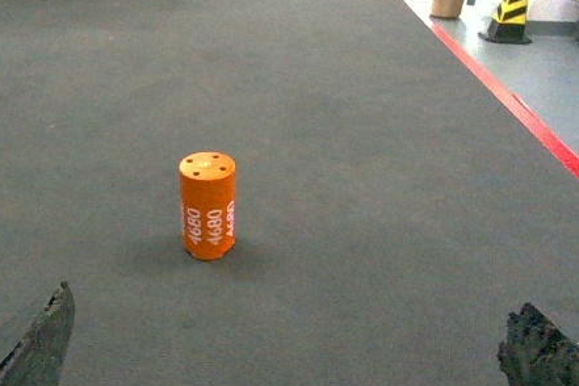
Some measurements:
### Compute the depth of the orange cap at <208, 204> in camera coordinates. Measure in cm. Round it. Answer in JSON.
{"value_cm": 40}

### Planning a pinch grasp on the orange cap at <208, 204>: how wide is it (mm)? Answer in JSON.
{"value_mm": 41}

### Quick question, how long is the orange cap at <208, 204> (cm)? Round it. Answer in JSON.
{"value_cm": 9}

